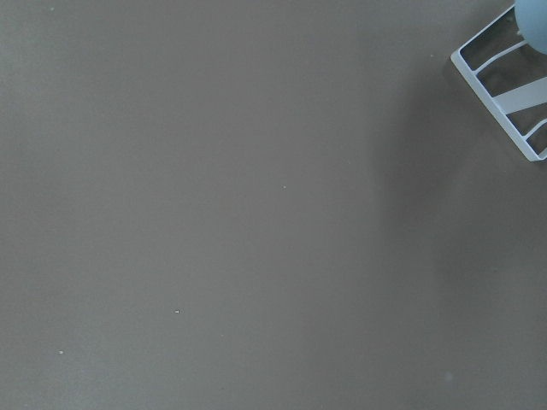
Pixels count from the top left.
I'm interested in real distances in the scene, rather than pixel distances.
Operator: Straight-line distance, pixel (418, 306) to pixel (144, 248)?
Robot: 10.3 inches
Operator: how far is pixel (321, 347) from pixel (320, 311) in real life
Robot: 1.3 inches
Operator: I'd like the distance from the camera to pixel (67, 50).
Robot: 14.0 inches
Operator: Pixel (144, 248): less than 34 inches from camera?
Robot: Yes
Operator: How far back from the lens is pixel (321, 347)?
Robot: 14.8 inches
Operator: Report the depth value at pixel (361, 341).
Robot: 14.9 inches
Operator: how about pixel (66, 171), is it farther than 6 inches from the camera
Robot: Yes
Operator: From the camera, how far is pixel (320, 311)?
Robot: 14.7 inches
